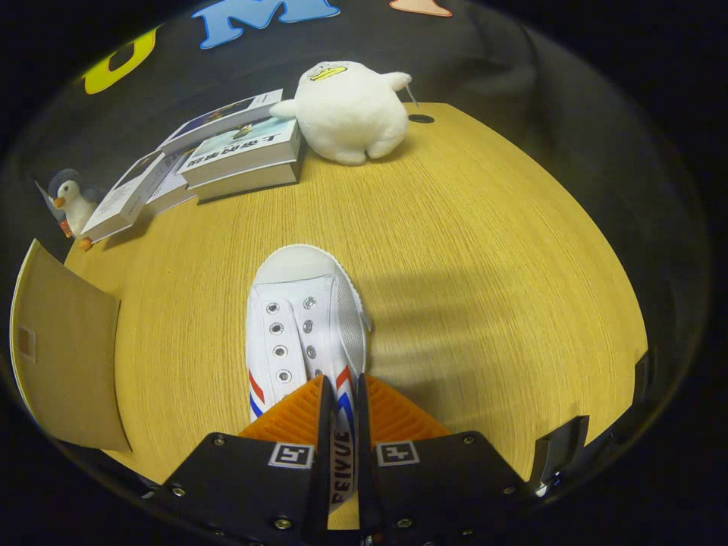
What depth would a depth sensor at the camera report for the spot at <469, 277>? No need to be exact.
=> 0.19 m.
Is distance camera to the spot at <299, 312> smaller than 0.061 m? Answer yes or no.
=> No.
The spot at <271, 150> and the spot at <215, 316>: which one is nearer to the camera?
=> The spot at <215, 316>.
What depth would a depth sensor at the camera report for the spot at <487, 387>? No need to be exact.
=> 0.15 m.
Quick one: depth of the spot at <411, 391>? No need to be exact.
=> 0.15 m.
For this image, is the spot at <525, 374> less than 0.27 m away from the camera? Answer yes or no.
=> Yes.
